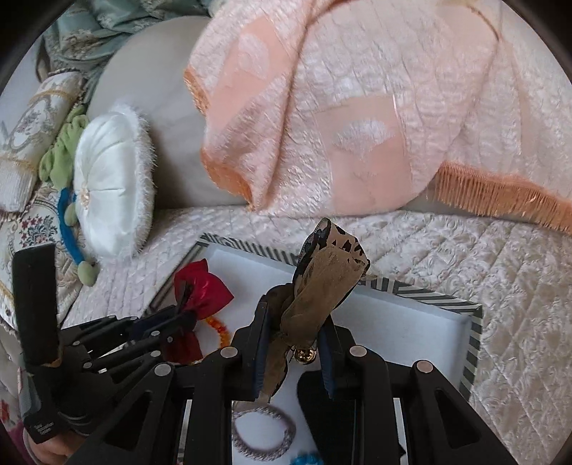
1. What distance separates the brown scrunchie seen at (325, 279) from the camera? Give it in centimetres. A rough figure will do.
10 cm
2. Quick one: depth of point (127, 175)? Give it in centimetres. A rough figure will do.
31 cm
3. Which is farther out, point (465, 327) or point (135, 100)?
point (135, 100)
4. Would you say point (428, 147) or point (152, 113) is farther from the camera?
point (152, 113)
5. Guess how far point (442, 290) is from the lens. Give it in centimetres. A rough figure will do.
18 cm
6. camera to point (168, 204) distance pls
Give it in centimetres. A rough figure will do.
50 cm
